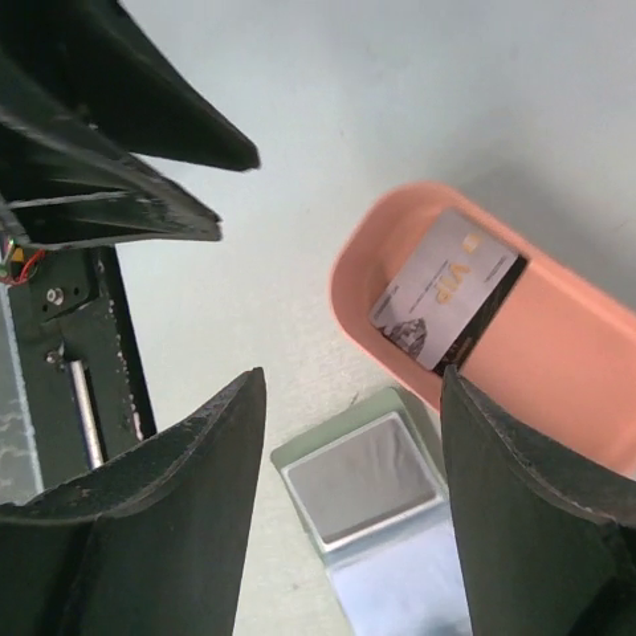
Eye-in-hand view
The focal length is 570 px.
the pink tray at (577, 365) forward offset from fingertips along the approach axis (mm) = 94
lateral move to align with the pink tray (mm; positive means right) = 121
